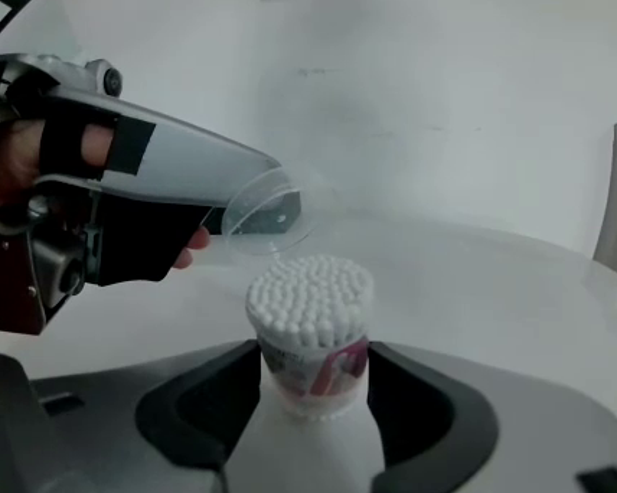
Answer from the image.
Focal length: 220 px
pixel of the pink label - x=310, y=356
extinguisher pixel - not in the image
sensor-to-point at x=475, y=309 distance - 17.5 cm
